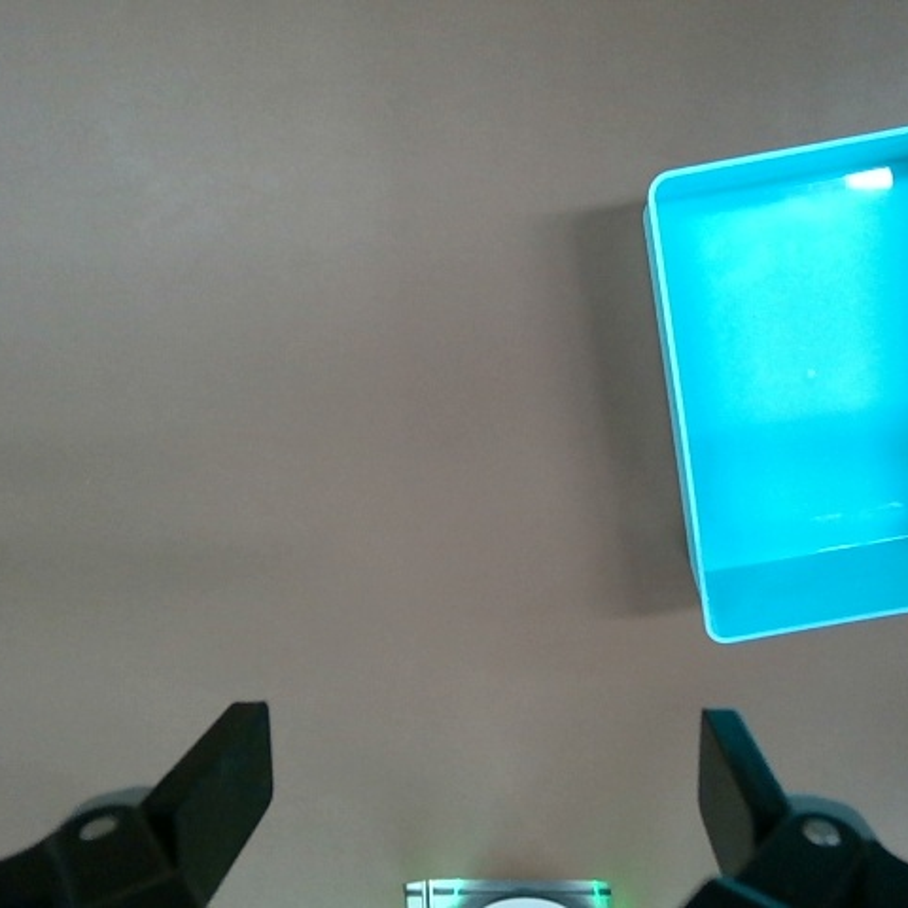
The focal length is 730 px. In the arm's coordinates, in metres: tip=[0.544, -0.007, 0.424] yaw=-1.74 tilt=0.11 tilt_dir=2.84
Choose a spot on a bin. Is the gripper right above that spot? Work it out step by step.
Bin: at (678, 415)
Where the gripper would land: (528, 412)
Gap right in the image ~ 0.109 m
Gap up in the image ~ 0.005 m
Image right, in the arm's axes = (cos(yaw), sin(yaw)) = (cos(-1.74), sin(-1.74)) = (-0.168, -0.986)
Image up, in the arm's axes = (-sin(yaw), cos(yaw)) = (0.986, -0.168)
Move = gap right * image right + gap up * image up = 0.109 * (-0.168, -0.986) + 0.005 * (0.986, -0.168) = (-0.013, -0.108) m
Target = tip + move = (0.544, -0.007) + (-0.013, -0.108) = (0.531, -0.115) m
Distance to move = sqrt((-0.013)**2 + (-0.108)**2) = 0.109 m
Lined up (within 0.02 m)? 0.109 >= 0.02, so no
